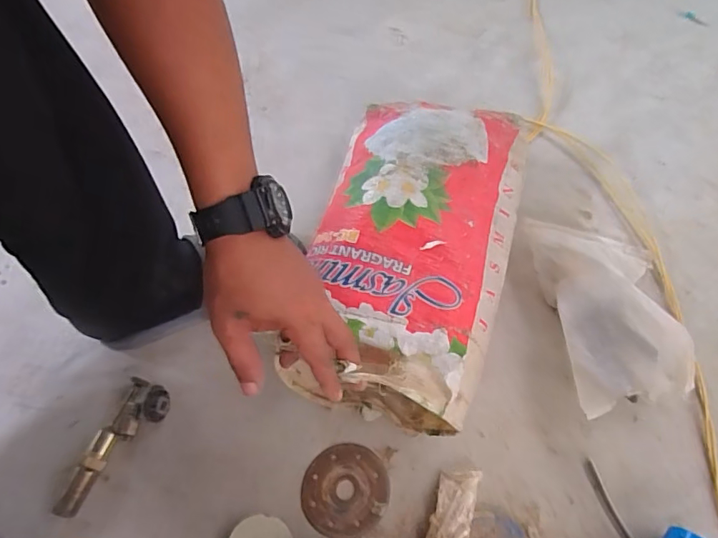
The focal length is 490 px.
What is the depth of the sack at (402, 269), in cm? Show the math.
Endpoints: (467, 109), (404, 428)
Actual size ~ 36.2 cm
Size in pixels = sqrt((467 - 404)**2 + (428 - 109)**2) = 325 px
Distance from the camera = focal length * actual size / size in pixels = 490 * 36.2 / 325 = 54.6 cm
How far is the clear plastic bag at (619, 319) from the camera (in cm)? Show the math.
Endpoints: (529, 219), (596, 419)
Actual size ~ 23.4 cm
Size in pixels = sqrt((596 - 529)**2 + (419 - 219)**2) = 211 px
Distance from the camera = focal length * actual size / size in pixels = 490 * 23.4 / 211 = 54.3 cm
